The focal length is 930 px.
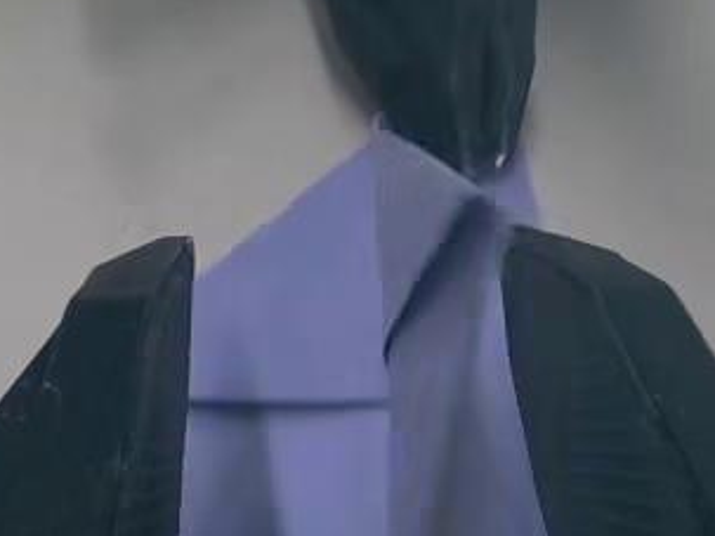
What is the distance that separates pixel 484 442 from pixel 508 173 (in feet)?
0.163

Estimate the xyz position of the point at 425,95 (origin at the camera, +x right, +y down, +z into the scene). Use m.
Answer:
(0.010, -0.025, 0.134)

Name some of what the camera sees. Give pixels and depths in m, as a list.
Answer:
- paper [317,475]: 0.117 m

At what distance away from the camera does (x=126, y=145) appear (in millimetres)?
149

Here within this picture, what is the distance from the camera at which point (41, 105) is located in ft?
0.494

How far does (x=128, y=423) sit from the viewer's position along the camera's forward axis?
0.222ft

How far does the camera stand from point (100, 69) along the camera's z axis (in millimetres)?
155

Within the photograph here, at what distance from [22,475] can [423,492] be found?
60 mm

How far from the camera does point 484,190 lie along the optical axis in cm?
14.0

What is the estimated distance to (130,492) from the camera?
0.217 feet

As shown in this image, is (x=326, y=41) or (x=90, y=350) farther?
(x=326, y=41)

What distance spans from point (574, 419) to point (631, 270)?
0.045 ft

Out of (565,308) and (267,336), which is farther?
(267,336)

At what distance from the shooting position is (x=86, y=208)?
0.468 feet

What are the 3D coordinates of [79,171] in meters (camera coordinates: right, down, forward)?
(-0.045, -0.016, 0.146)

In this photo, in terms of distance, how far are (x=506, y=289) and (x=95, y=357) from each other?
0.046 meters

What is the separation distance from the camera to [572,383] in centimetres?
8.4
